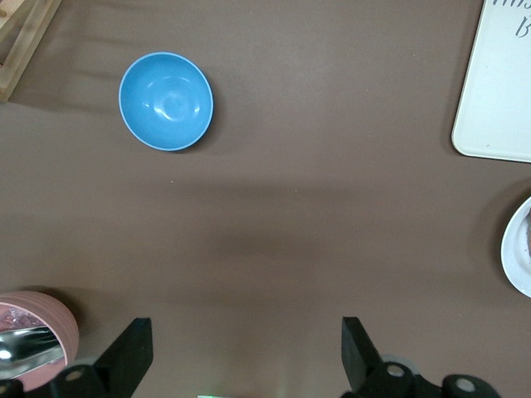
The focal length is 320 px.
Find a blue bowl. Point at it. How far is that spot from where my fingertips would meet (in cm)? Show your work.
Where the fingertips would meet: at (247, 324), depth ≈ 16.4 cm
Blue bowl: at (164, 97), depth ≈ 48.5 cm
Ahead = object depth - fingertip depth = 48.5 - 16.4 = 32.1 cm
Right of the fingertips ≈ -14.6 cm
Down from the fingertips ≈ -22.2 cm
Distance = sqrt(ahead^2 + right^2 + down^2) = sqrt(32.1^2 + (-14.6)^2 + (-22.2)^2) = 41.7 cm
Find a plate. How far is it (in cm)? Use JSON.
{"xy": [515, 242], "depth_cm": 53.6}
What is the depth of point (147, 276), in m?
0.574
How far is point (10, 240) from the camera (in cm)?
56.0
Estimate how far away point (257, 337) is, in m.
0.602
